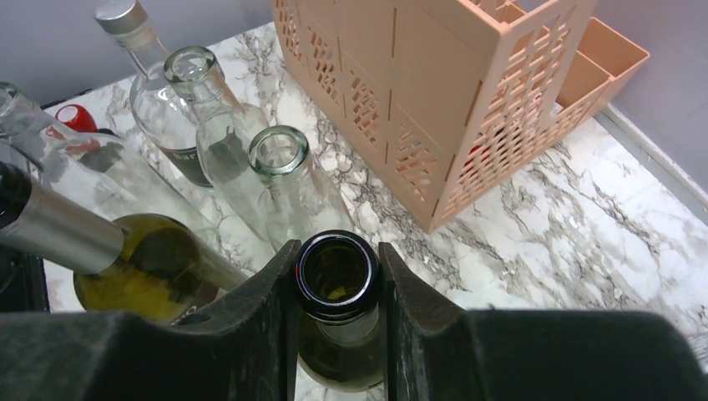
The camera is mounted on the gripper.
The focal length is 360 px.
Give me the depth of pixel (x=246, y=83). I need it in m.
0.534 m
How far away does pixel (x=300, y=209) sit from the point where this was shot? I need it in m.
0.203 m
Pixel (x=447, y=91) and pixel (x=99, y=123): distance? I need it in m.
0.512 m
What depth would a depth sensor at the camera report for pixel (x=73, y=48)? I need it in m.
0.524 m
Between pixel (x=447, y=91) and pixel (x=555, y=302), which is further from where the shot was taken?
Pixel (x=555, y=302)
